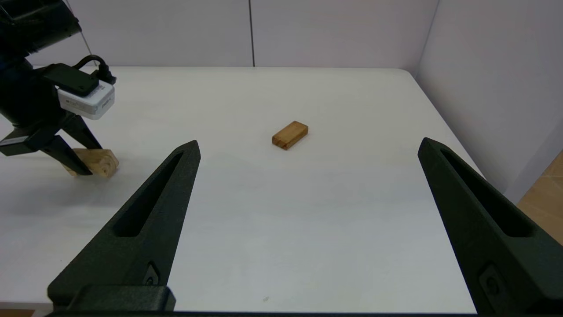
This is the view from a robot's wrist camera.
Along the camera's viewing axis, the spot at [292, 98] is 553 millimeters out.
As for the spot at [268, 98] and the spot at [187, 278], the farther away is the spot at [268, 98].
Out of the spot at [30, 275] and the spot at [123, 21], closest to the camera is the spot at [30, 275].
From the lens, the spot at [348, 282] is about 269 millimeters away.
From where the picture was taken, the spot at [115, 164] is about 390 millimeters away.
